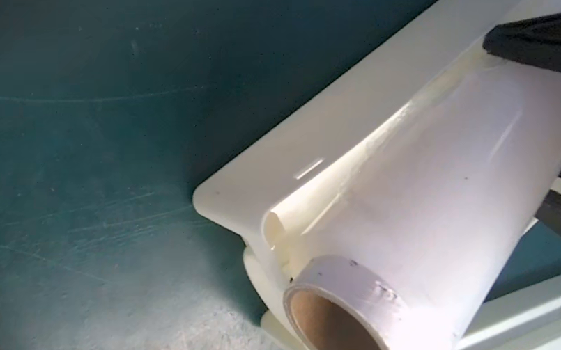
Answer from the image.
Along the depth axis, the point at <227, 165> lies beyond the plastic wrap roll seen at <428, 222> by 5.3cm.
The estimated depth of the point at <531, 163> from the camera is 18.5cm.
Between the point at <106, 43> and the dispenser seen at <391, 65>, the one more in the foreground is the point at <106, 43>.
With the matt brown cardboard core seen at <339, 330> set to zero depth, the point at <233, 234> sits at 6.7cm.
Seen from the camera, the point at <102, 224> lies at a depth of 18.8cm.
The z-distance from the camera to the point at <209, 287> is 22.2cm.
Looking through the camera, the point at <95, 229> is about 18.7cm away.
